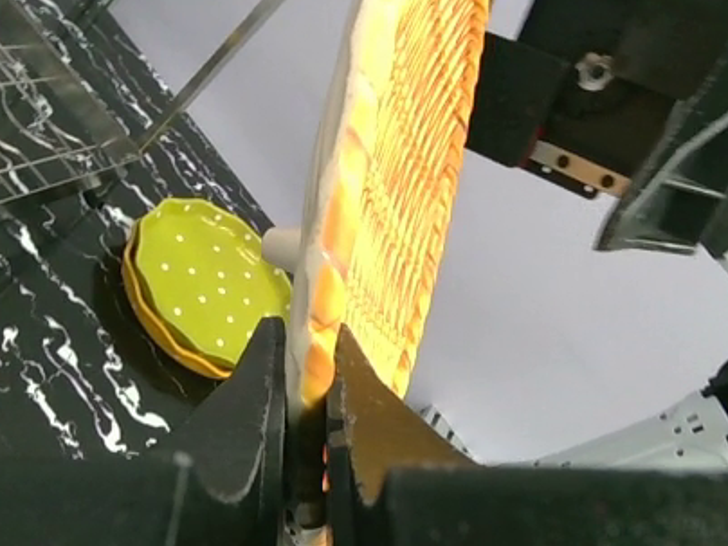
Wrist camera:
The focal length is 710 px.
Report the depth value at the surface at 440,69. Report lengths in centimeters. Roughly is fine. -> 22
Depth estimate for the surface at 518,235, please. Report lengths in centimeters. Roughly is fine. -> 87
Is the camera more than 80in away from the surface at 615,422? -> No.
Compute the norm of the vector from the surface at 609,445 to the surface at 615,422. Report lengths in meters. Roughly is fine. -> 0.29
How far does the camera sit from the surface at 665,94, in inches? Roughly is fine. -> 11
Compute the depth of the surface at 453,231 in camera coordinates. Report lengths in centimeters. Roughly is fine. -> 89
